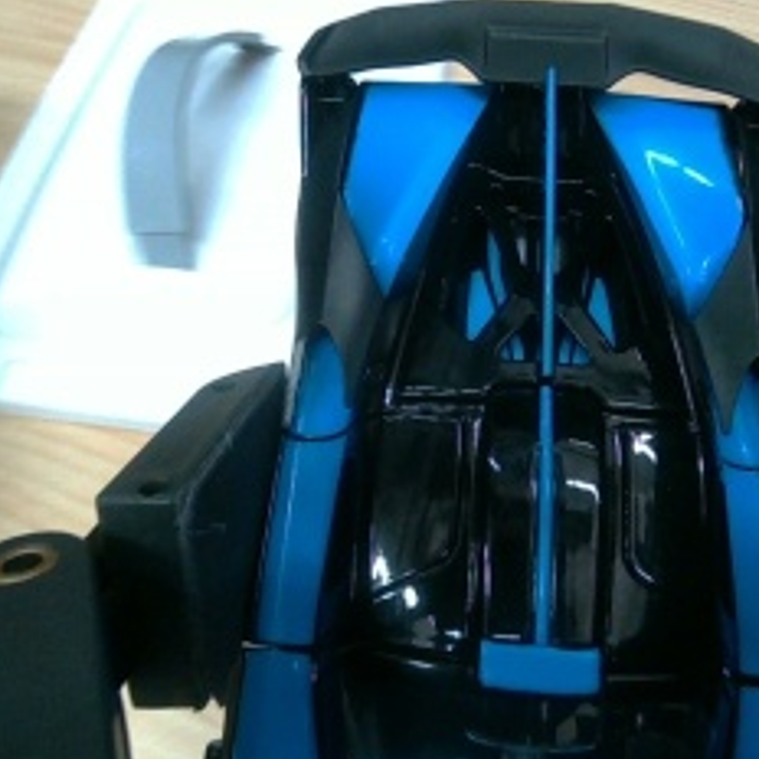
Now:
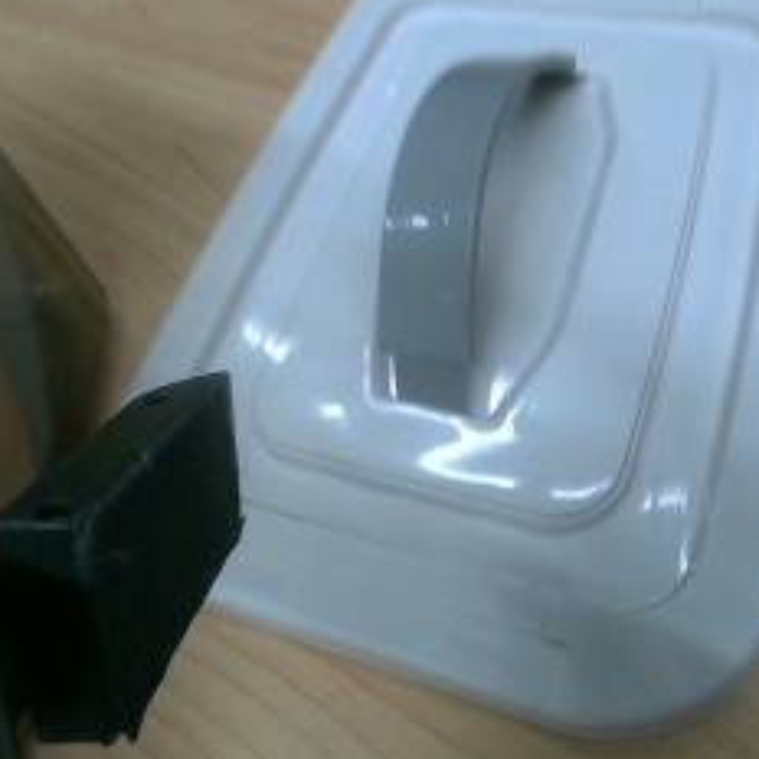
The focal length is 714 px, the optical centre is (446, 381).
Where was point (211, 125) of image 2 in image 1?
out of view
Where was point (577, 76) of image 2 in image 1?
[267, 48]
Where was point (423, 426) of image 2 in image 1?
[165, 276]
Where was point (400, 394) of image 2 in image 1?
[149, 260]
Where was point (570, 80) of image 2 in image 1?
[264, 50]
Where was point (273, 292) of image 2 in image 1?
[53, 209]
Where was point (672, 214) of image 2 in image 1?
hidden
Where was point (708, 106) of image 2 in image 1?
hidden
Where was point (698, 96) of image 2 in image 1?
hidden
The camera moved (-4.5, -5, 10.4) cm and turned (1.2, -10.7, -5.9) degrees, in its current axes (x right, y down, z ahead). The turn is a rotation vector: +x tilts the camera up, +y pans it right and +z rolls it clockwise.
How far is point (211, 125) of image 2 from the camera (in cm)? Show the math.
Match in image 1: out of view, so can't triangulate
Depth ≈ 25.6 cm
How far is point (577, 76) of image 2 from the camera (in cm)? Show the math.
Match in image 1: (267, 48)
Lens distortion: small
With the camera's turn undone = (267, 48) rotated by (-1.2, 10.7, 5.9) degrees = (438, 64)
Shift in x = 438 − 577 = -139 px
Pixels from centre = 438 − 446 = -8 px
Depth = (focal length × move right − pixels from centre × move ahead) ÷ shift = (714 × (-4.5) − (-8) × 10.4) ÷ (-139) = (-3213 − (-83.2)) ÷ (-139) = -3129.8 ÷ (-139) = 22.5 cm
